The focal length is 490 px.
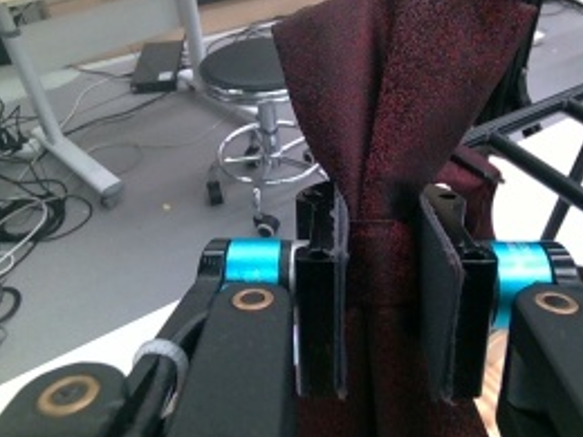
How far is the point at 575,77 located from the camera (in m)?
1.97

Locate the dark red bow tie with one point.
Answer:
[404, 77]

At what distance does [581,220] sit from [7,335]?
1218 millimetres

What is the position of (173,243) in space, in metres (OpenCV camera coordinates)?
(-0.319, 0.066, 1.368)

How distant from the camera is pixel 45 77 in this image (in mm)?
2197

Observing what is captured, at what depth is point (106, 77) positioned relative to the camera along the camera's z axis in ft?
7.10

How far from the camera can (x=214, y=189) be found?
1463 millimetres

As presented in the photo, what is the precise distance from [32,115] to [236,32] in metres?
1.06

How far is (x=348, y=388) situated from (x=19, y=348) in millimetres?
1254

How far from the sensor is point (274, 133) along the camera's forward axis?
4.532 feet

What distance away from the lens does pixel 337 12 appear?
0.09 m

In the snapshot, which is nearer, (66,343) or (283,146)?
(66,343)

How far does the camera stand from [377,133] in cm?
9.0

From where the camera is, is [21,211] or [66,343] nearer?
[66,343]

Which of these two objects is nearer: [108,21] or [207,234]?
[207,234]

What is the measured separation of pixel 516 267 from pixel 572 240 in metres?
0.37

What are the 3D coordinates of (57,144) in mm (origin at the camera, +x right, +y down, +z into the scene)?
(-753, -241, 1624)

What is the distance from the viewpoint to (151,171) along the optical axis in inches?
63.77
